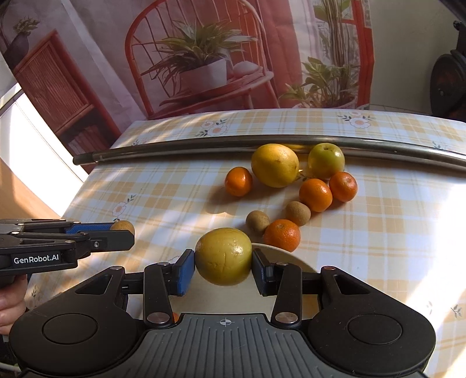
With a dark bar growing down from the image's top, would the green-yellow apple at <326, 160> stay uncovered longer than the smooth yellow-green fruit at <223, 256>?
no

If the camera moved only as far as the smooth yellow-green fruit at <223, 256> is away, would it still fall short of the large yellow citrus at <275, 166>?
yes

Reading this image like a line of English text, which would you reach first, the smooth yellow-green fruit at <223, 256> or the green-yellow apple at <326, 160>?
the smooth yellow-green fruit

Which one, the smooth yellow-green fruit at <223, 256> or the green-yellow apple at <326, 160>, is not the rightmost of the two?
the smooth yellow-green fruit

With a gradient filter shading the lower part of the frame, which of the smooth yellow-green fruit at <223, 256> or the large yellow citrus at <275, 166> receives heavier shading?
the smooth yellow-green fruit

